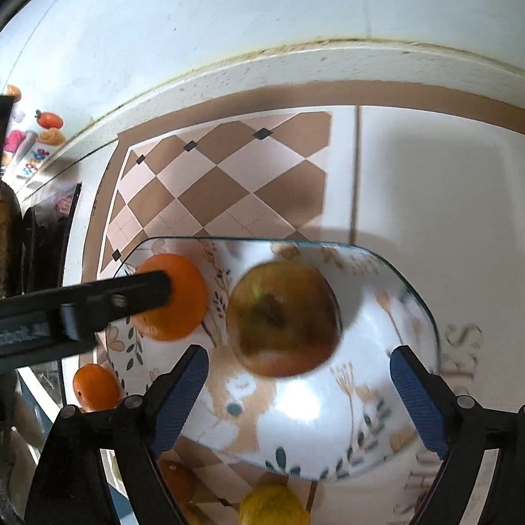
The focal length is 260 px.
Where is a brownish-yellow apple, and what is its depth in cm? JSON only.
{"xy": [285, 318], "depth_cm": 11.7}
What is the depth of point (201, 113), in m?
0.23
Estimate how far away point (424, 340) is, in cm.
13.4
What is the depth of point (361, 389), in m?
0.16
